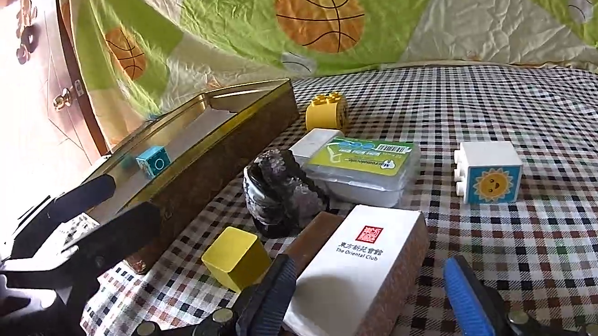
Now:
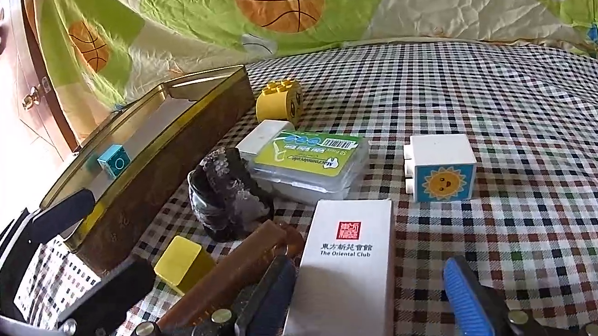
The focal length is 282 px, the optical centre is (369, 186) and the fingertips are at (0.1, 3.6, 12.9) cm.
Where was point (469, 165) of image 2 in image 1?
[516, 167]
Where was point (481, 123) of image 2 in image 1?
[519, 137]
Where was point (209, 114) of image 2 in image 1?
[252, 124]
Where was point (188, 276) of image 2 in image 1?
[240, 265]
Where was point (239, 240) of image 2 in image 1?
[292, 236]
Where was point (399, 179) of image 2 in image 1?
[449, 184]
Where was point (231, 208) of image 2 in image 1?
[289, 203]
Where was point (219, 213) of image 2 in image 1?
[276, 206]
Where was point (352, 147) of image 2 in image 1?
[406, 151]
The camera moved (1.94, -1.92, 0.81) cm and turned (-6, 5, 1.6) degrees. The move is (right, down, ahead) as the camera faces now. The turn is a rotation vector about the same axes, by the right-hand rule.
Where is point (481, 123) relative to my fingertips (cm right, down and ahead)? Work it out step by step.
Match in image 1: (519, 137)
Lens distortion: too large to triangulate
Estimated depth ~ 24.0 cm
Right of the camera ~ 10.3 cm
Down from the camera ~ -5.7 cm
From the fingertips = (right, down, depth) - fingertips = (10.3, -5.7, 24.0) - (0.1, 3.6, 12.9) = (10.2, -9.3, 11.1) cm
If I closed now, would that point be between the fingertips? no
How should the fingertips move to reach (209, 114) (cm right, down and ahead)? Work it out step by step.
Match in image 1: (252, 124)
Lens distortion: too large to triangulate
Estimated depth ~ 25.1 cm
Right of the camera ~ -16.5 cm
Down from the camera ~ -7.4 cm
From the fingertips = (right, down, depth) - fingertips = (-16.5, -7.4, 25.1) - (0.1, 3.6, 12.9) = (-16.6, -11.0, 12.2) cm
If I closed now, would that point be between the fingertips? no
